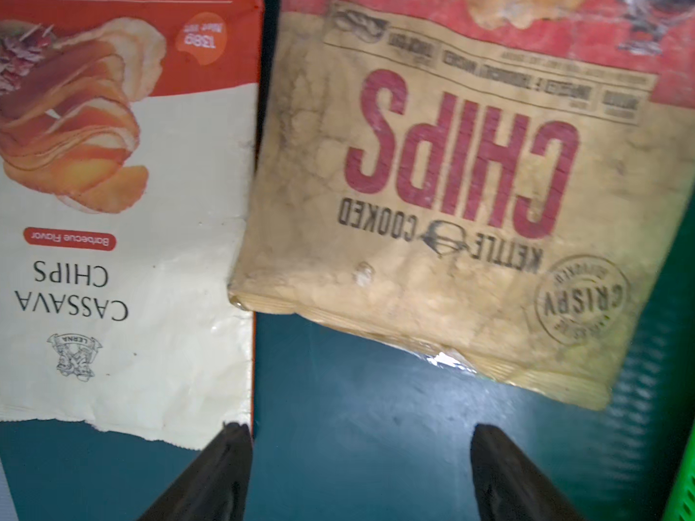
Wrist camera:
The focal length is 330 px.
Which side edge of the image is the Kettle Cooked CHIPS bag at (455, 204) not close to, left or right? left
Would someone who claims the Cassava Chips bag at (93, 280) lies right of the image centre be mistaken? yes
